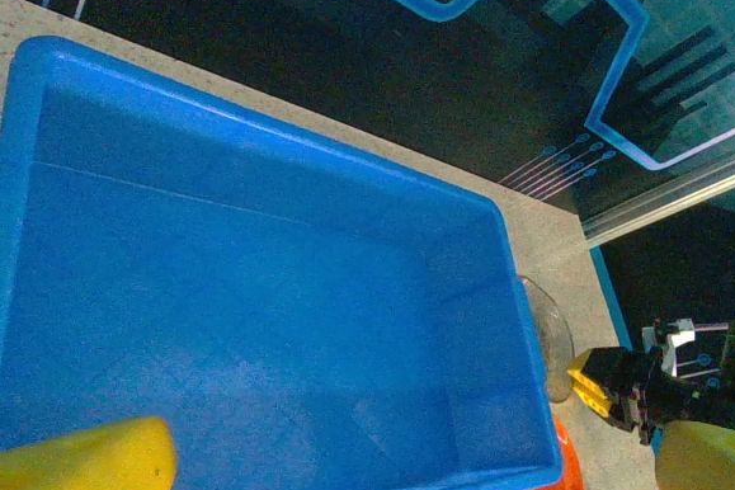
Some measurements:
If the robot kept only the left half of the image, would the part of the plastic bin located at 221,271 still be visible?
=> Yes
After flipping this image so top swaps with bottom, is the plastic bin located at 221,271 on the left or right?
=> Left
